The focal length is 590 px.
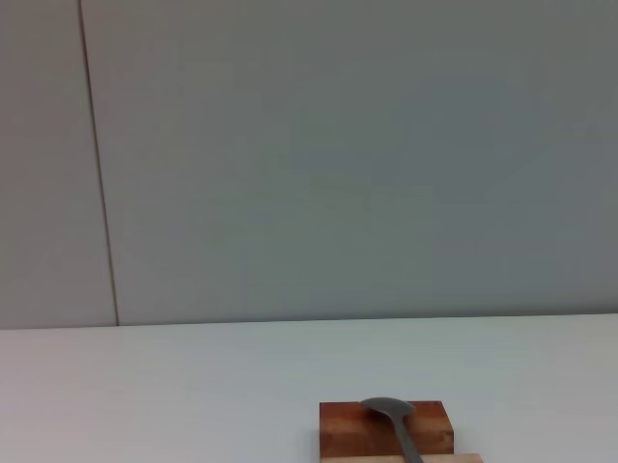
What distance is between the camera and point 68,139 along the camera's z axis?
1.445ft

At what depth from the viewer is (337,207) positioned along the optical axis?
45.5 cm

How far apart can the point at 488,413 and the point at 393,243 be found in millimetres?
169

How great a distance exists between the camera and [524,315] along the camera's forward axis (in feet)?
1.566

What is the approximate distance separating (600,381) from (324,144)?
240 millimetres

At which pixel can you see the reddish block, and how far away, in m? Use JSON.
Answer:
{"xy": [338, 430], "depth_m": 0.268}

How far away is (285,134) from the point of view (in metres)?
0.440

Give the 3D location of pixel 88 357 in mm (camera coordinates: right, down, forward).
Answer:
(-152, 88, 422)

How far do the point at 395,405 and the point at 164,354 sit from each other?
0.673 ft

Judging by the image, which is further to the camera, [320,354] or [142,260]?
[142,260]

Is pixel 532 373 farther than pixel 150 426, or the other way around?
pixel 532 373

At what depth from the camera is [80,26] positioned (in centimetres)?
41.8

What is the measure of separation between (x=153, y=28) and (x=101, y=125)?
8.0cm

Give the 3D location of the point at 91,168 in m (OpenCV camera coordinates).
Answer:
(-0.159, -0.050, 0.446)

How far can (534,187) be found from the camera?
45.0 cm

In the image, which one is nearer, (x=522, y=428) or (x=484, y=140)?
(x=522, y=428)

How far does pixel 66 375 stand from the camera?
39.5 centimetres

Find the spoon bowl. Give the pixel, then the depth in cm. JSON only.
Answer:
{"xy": [386, 407], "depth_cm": 26.8}

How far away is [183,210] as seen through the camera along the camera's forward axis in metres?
0.456
